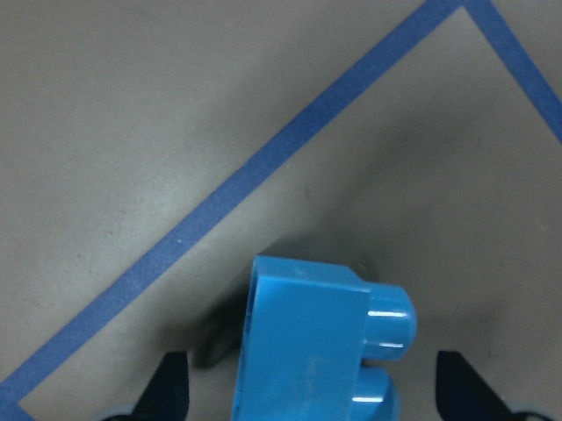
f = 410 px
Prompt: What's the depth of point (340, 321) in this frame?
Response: 13 cm

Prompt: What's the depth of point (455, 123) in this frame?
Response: 16 cm

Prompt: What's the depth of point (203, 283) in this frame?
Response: 16 cm

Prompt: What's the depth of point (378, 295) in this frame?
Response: 14 cm

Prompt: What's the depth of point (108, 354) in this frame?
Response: 16 cm

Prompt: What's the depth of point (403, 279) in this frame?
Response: 16 cm

